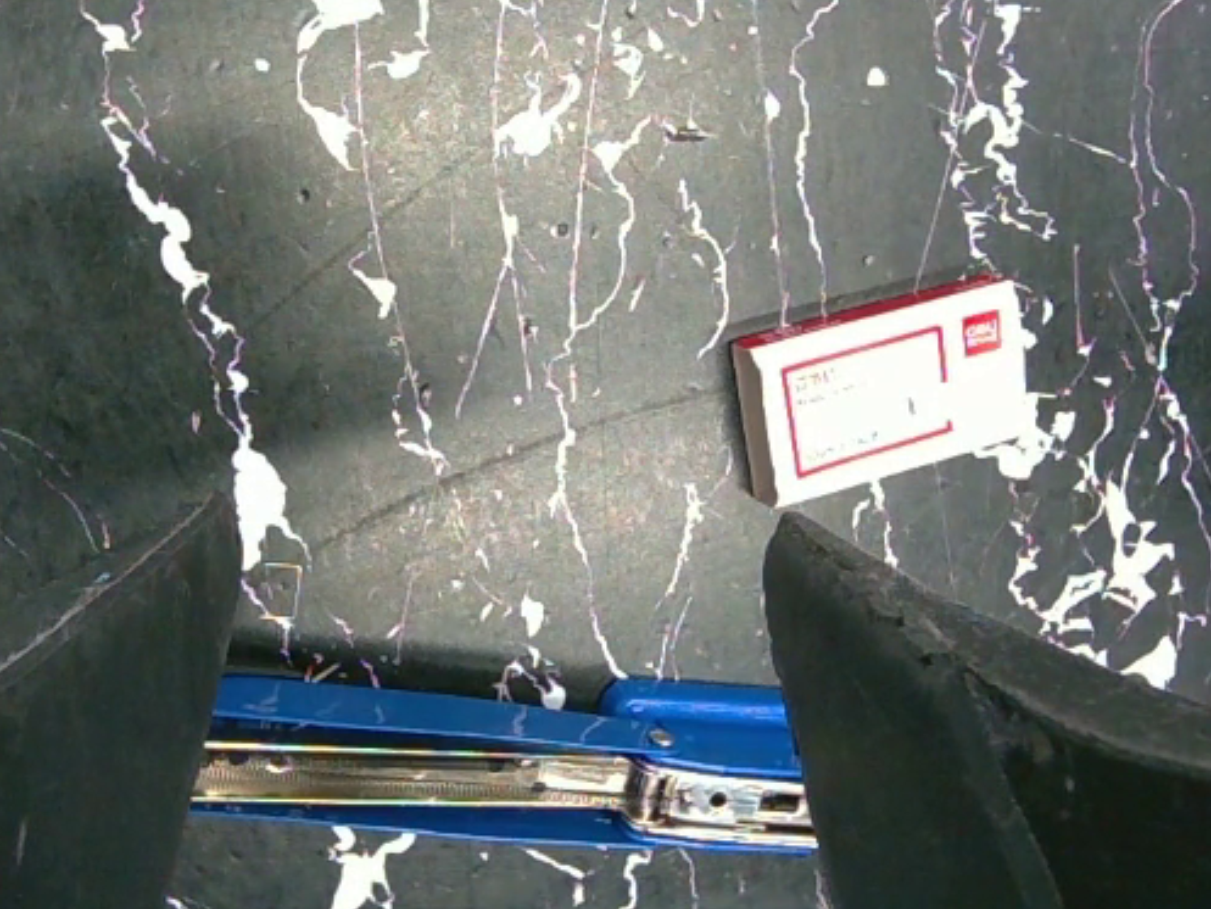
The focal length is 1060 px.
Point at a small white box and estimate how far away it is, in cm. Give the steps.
Position in the image: (883, 386)
Edges: (863, 308), (905, 469)
Apparent size = √((905 - 863)² + (469 - 308)²) = 166 px
Physical size ≈ 4.0 cm
Depth = focal length × physical size / apparent size = 1060 × 4.0 / 166 = 25.5 cm
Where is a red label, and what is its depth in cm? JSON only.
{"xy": [983, 325], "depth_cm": 24.6}
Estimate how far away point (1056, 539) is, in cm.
27.6
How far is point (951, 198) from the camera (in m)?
0.250
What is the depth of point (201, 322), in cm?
21.6
